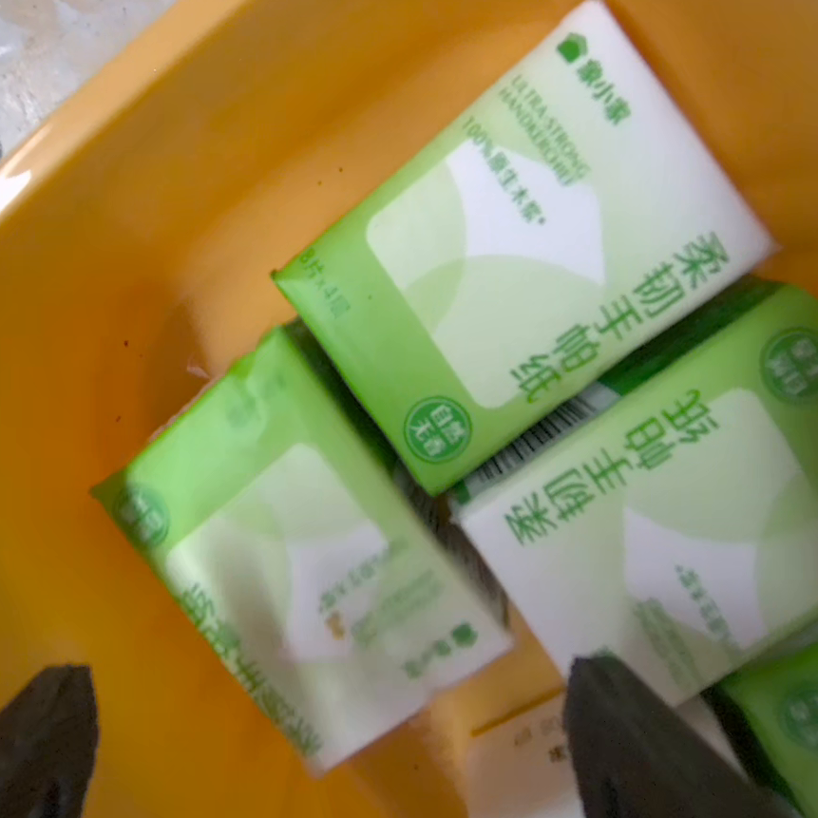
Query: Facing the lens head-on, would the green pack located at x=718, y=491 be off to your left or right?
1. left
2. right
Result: 1.
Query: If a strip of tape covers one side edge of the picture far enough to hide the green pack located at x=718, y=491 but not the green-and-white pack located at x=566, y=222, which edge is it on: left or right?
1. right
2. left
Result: 1.
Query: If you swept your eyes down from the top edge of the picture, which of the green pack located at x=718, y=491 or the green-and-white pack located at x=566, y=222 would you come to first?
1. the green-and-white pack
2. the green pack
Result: 1.
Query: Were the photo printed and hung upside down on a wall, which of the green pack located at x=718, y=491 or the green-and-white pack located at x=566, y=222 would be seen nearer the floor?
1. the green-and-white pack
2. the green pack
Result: 1.
